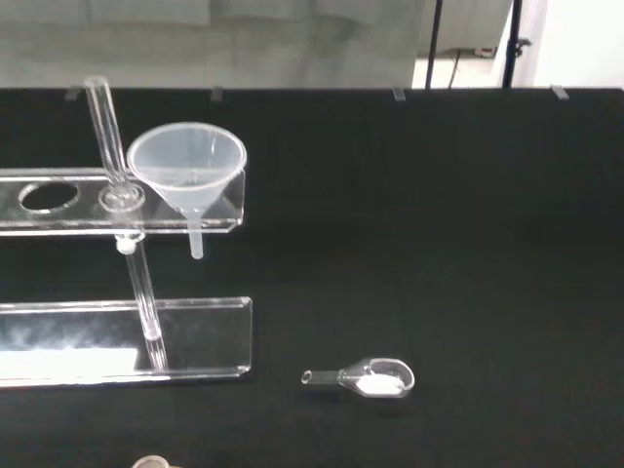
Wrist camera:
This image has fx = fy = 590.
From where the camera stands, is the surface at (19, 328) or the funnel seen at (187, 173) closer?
The funnel seen at (187, 173)
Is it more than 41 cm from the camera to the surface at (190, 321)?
Yes
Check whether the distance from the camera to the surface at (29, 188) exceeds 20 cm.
Yes
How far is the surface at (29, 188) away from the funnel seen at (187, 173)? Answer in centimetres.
Approximately 12.7 cm
